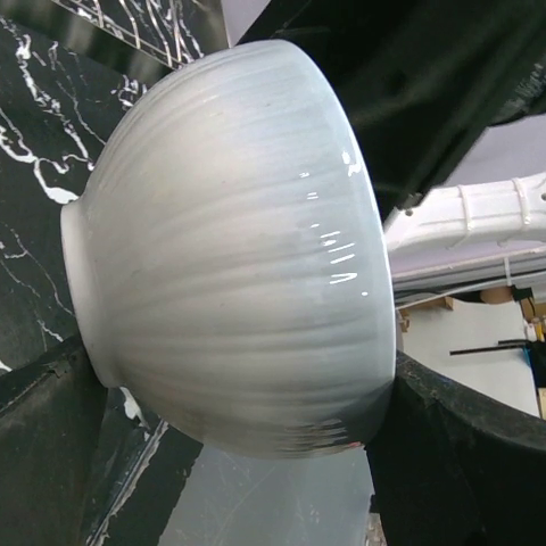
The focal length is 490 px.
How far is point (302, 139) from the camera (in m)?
0.097
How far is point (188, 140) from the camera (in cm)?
10.2
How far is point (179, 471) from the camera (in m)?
0.398
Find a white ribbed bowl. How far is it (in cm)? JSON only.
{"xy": [229, 278], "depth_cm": 9.6}
